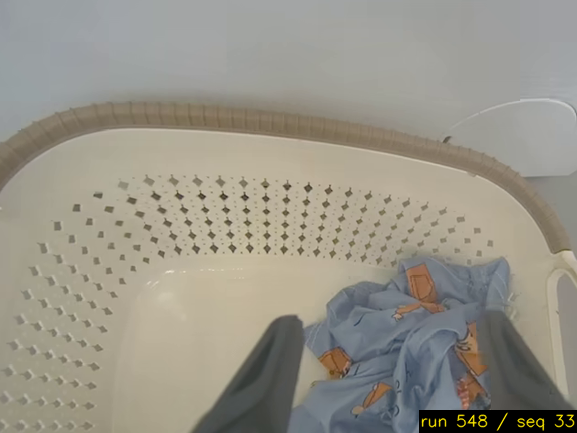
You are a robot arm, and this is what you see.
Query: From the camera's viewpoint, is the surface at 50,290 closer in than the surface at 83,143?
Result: No
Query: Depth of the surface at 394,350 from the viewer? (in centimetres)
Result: 25.8 cm
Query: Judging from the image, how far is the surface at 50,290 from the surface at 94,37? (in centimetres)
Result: 14.8 cm
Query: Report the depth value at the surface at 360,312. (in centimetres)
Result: 29.2 cm
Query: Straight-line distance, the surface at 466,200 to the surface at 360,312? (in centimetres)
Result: 10.2 cm
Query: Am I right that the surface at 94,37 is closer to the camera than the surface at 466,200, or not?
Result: Yes
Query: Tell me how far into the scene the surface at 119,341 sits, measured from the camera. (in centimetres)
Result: 34.1 cm
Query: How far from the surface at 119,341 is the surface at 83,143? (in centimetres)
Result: 15.7 cm
